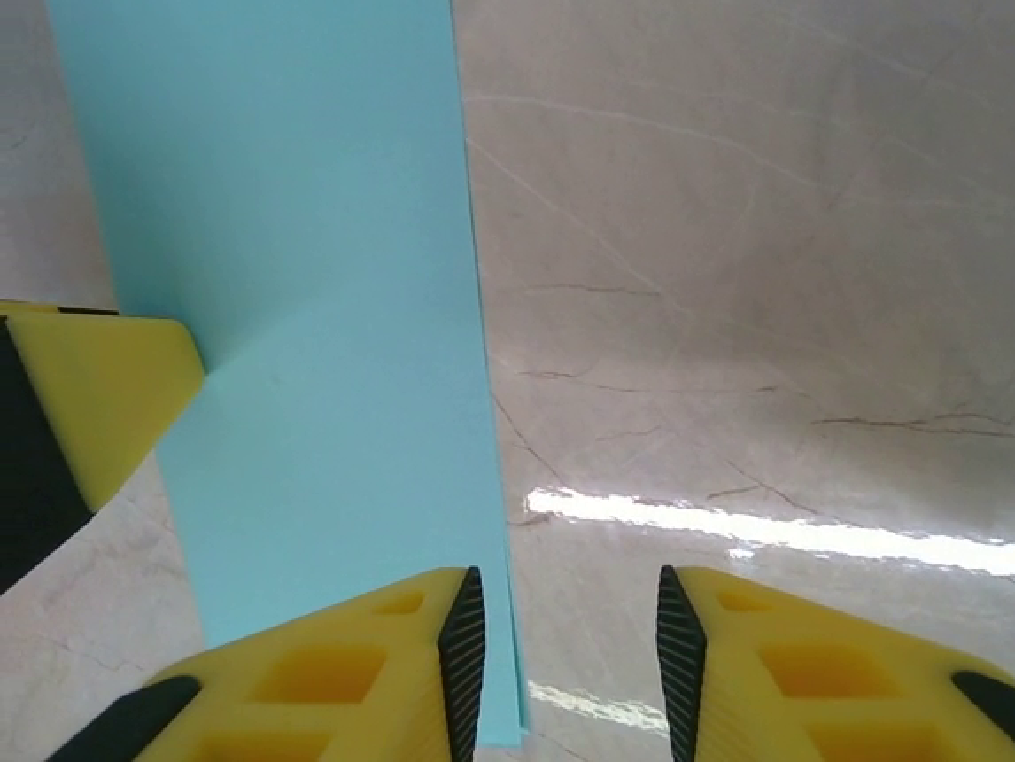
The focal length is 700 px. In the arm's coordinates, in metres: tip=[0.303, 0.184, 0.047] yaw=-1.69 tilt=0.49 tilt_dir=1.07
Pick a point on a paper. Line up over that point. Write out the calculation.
Paper: pixel (257, 57)
Spot straight below the gripper: (660, 482)
Offset right in the image: about -0.087 m
Offset up in the image: about 0.076 m
Image right, in the arm's axes = (cos(yaw), sin(yaw)) = (cos(-1.69), sin(-1.69)) = (-0.119, -0.993)
Image up, in the arm's axes = (-sin(yaw), cos(yaw)) = (0.993, -0.119)
Move = offset right * image right + offset up * image up = -0.087 * (-0.119, -0.993) + 0.076 * (0.993, -0.119) = (0.086, 0.077) m
Goal = tip + move = (0.303, 0.184) + (0.086, 0.077) = (0.389, 0.261) m
Length of the move = sqrt(0.086^2 + 0.077^2) = 0.115 m
Lined up already (within 0.02 m)? 0.115 >= 0.02, so no
